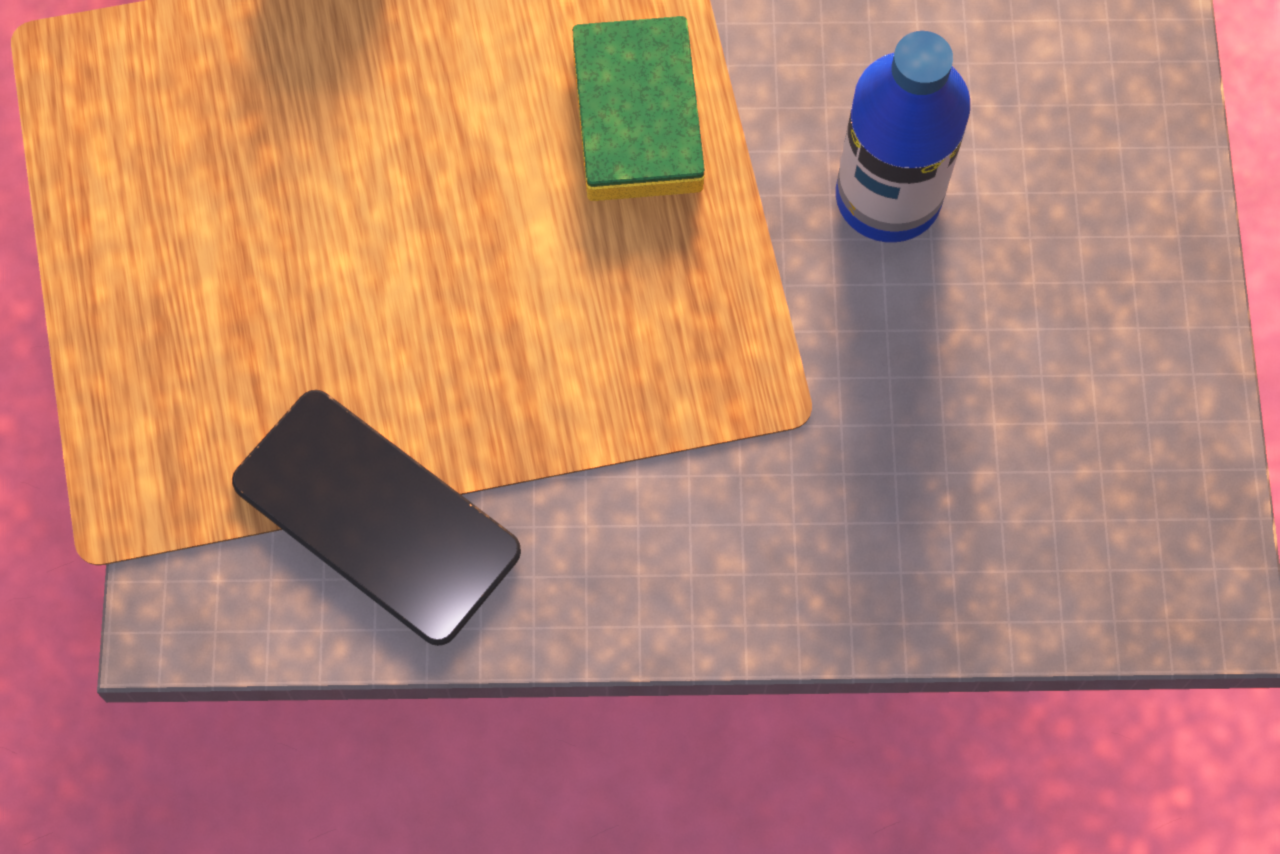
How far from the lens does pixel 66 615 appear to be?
72.96 inches

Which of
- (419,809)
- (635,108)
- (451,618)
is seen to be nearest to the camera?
(451,618)

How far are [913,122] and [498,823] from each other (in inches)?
33.49

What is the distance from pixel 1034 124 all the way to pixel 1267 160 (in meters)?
0.804

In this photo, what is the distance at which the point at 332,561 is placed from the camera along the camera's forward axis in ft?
3.863

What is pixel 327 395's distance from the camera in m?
1.211

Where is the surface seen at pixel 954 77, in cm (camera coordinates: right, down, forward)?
(16.4, -18.2, 114.9)

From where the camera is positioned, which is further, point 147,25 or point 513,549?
point 147,25

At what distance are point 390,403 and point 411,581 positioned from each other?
0.347ft

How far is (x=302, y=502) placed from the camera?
1.189 meters

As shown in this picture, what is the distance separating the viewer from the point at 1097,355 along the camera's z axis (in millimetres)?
1233

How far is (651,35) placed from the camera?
4.165ft

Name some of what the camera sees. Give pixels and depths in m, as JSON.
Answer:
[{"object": "phone", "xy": [377, 517], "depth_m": 1.186}]

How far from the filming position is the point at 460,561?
3.864 ft

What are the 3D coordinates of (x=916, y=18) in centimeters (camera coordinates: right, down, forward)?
(16.4, -24.2, 130.6)

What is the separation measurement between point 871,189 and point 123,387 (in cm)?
42.6

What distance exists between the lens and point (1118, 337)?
1236mm

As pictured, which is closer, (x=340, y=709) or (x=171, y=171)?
(x=171, y=171)
